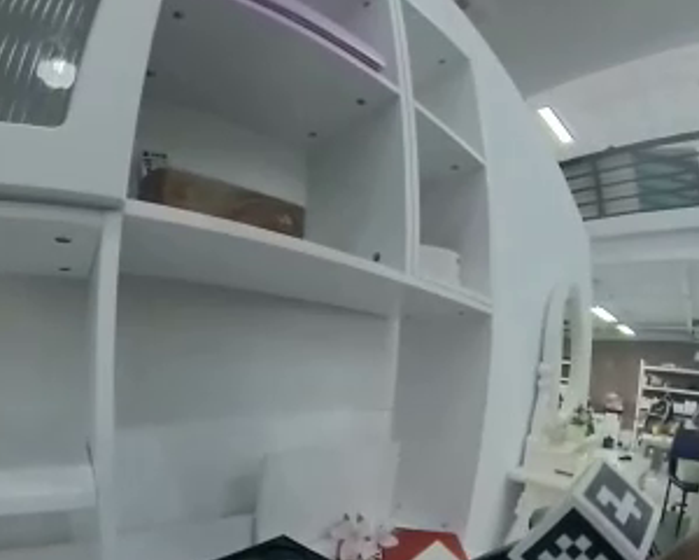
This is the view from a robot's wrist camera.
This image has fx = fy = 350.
A string stretched from the spot at 511,250 to the spot at 320,297 would measure 0.996 metres.
The spot at 511,250 lies at roughly 1.407 metres from the camera.
In the comparison between the spot at 199,479 and the spot at 320,297, the closer to the camera is the spot at 199,479.
Between the spot at 506,516 and the spot at 50,129, the lens is nearest to the spot at 50,129.
The vector from the spot at 506,516 to the spot at 50,129 has a length of 1.789 metres.
The real-world distance between the spot at 199,479 and the spot at 262,481 is approximately 0.122 metres.
The spot at 262,481 has a depth from the camera of 0.541 metres.
